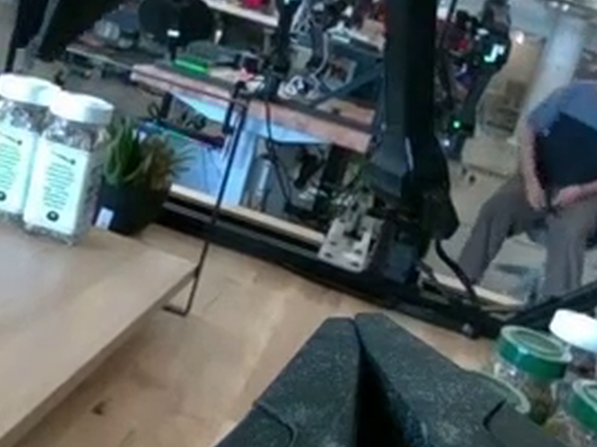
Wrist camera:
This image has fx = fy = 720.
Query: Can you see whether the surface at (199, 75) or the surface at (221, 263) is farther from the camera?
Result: The surface at (199, 75).
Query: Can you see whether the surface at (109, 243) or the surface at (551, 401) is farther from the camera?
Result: The surface at (109, 243).
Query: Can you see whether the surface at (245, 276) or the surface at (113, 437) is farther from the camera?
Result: The surface at (245, 276).
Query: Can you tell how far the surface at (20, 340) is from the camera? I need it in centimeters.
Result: 39.3 centimetres.
